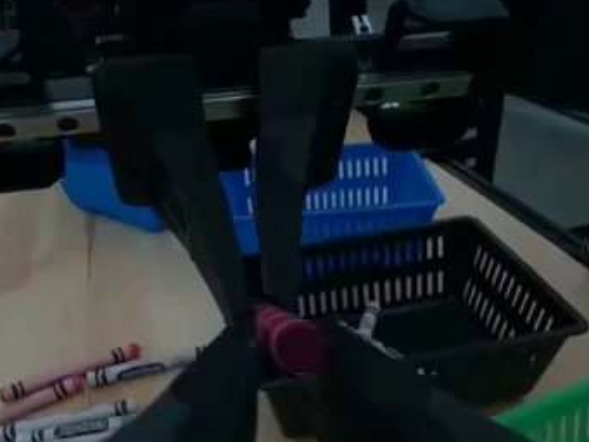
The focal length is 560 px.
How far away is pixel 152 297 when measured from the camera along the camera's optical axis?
391 mm

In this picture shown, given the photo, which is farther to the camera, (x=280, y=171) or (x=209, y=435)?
(x=280, y=171)

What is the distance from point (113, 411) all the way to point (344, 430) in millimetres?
243

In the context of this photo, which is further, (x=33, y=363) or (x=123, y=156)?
(x=33, y=363)

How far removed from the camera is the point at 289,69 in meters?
0.168

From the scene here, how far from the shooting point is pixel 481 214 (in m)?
0.466

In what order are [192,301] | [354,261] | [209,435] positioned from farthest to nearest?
[192,301]
[354,261]
[209,435]

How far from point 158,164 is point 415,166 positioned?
0.295 meters

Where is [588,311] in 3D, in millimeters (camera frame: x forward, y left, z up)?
(354, -176, -55)

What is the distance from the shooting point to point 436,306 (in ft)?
1.188

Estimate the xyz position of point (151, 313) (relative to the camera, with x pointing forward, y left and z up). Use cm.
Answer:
(37.5, 9.9, -6.3)

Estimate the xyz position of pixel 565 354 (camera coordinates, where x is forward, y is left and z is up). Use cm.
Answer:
(32.2, -14.9, -7.5)

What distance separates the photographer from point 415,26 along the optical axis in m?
0.183

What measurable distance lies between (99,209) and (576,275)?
0.386 meters

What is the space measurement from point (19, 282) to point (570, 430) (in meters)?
0.378

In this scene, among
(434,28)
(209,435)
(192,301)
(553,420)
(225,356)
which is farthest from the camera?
(192,301)

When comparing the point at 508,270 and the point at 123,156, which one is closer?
the point at 123,156

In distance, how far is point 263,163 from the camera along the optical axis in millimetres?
159

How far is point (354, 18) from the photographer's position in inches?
26.19

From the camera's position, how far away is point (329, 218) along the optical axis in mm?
367

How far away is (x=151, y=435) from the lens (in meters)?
0.059

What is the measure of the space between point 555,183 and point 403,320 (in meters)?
2.315

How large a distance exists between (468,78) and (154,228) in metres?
0.328
